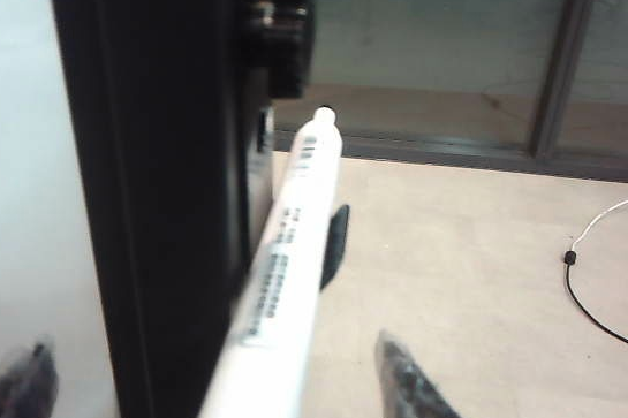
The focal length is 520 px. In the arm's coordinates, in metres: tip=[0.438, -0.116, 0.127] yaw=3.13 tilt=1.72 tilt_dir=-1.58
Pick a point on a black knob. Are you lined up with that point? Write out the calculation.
Black knob: at (278, 23)
Going straight down, the gripper lands at: (216, 351)
Offset right in the image ≈ 0.010 m
Offset up in the image ≈ 0.011 m
Image right, in the arm's axes = (cos(yaw), sin(yaw)) = (cos(3.13), sin(3.13)) = (-1.000, 0.012)
Image up, in the arm's axes = (-sin(yaw), cos(yaw)) = (-0.012, -1.000)
Move = offset right × image right + offset up × image up = 0.010 × (-1.000, 0.012) + 0.011 × (-0.012, -1.000) = (-0.010, -0.011) m
New position = tip + move = (0.438, -0.116) + (-0.010, -0.011) = (0.428, -0.127) m
Length of the move = √((-0.010)² + (-0.011)²) = 0.015 m
Lined up (within 0.02 m)? 0.015 < 0.02, so yes
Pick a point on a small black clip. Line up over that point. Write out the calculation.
Small black clip: at (333, 248)
Going straight down, the gripper lands at: (216, 351)
Offset right in the image ≈ 0.024 m
Offset up in the image ≈ 0.025 m
Image right, in the arm's axes = (cos(yaw), sin(yaw)) = (cos(3.13), sin(3.13)) = (-1.000, 0.012)
Image up, in the arm's axes = (-sin(yaw), cos(yaw)) = (-0.012, -1.000)
Move = offset right × image right + offset up × image up = 0.024 × (-1.000, 0.012) + 0.025 × (-0.012, -1.000) = (-0.024, -0.025) m
New position = tip + move = (0.438, -0.116) + (-0.024, -0.025) = (0.414, -0.141) m
Length of the move = √((-0.024)² + (-0.025)²) = 0.035 m
Already lined up (within 0.02 m)? 0.035 ≥ 0.02, so no
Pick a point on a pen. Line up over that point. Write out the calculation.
Pen: at (282, 264)
Going straight down, the gripper lands at: (216, 351)
Offset right in the image ≈ 0.012 m
Offset up in the image ≈ 0.012 m
Image right, in the arm's axes = (cos(yaw), sin(yaw)) = (cos(3.13), sin(3.13)) = (-1.000, 0.012)
Image up, in the arm's axes = (-sin(yaw), cos(yaw)) = (-0.012, -1.000)
Move = offset right × image right + offset up × image up = 0.012 × (-1.000, 0.012) + 0.012 × (-0.012, -1.000) = (-0.012, -0.012) m
New position = tip + move = (0.438, -0.116) + (-0.012, -0.012) = (0.426, -0.128) m
Length of the move = √((-0.012)² + (-0.012)²) = 0.017 m
Already lined up (within 0.02 m)? 0.017 < 0.02, so yes
